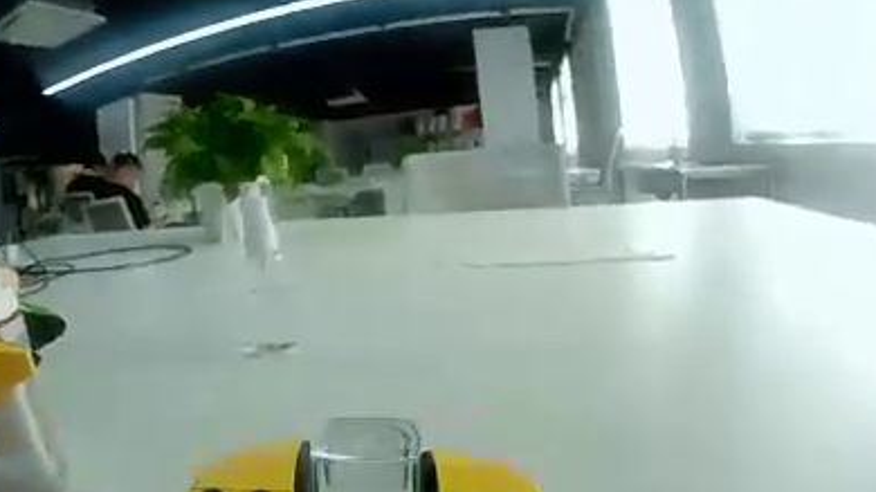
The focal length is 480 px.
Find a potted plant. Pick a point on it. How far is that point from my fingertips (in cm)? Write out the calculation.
Where the fingertips would meet: pixel (426, 417), depth ≈ 12.8 cm
Potted plant: pixel (232, 147), depth ≈ 88.3 cm
Ahead = object depth − fingertip depth = 88.3 − 12.8 = 75.5 cm
Right of the fingertips ≈ -30.9 cm
Down from the fingertips ≈ -20.2 cm
Distance = √(ahead² + right² + down²) = √(75.5² + (-30.9)² + (-20.2)²) = 84.0 cm
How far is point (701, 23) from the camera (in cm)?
191.5
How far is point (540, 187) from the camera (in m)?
1.205
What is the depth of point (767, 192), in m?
1.361
